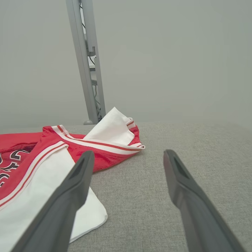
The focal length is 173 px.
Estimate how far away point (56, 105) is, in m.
0.65
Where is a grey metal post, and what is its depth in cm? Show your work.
Location: (86, 63)
Endpoints: (77, 62), (99, 59)
Size in pixels = sqrt((99 - 77)^2 + (62 - 59)^2) = 22 px
Real size ≈ 7.2 cm
Distance = focal length * real size / size in pixels = 173 * 7.2 / 22 = 56.6 cm
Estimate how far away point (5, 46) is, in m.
0.54
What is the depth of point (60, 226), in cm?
6.1
